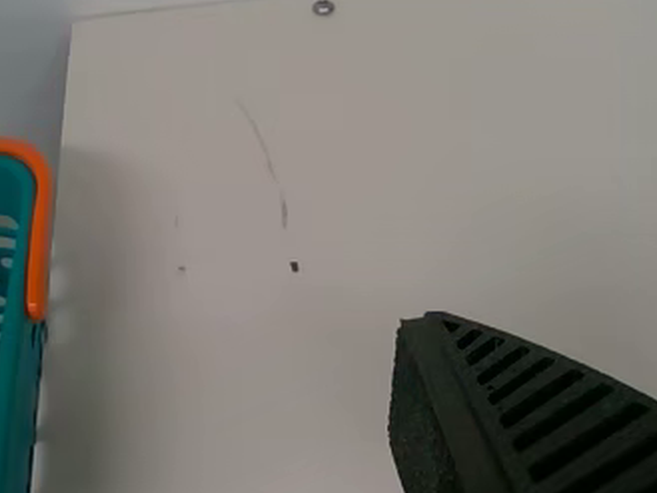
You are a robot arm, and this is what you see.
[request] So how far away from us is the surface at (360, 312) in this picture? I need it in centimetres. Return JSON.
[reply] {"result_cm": 38.6}
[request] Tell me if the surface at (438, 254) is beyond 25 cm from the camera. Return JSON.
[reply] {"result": true}
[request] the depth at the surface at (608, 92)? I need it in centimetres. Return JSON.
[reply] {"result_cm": 47.6}
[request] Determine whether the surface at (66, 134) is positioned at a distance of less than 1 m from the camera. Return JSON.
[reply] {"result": true}
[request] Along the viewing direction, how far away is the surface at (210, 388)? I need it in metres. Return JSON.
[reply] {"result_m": 0.359}
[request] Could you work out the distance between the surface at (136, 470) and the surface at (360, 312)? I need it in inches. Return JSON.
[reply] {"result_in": 5.1}
